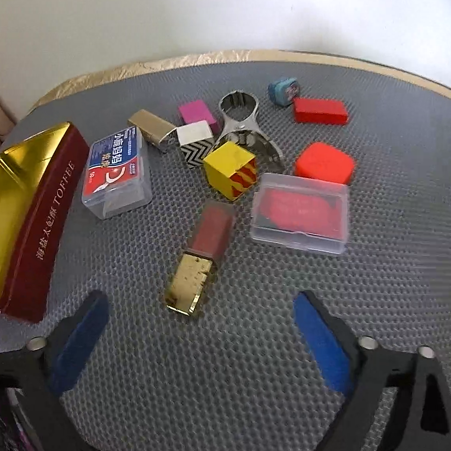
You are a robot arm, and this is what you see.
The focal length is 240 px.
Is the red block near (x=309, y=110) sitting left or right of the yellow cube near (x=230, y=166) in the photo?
right
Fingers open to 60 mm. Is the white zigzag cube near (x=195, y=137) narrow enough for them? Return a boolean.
true
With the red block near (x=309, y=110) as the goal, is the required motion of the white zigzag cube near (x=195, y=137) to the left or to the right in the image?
right
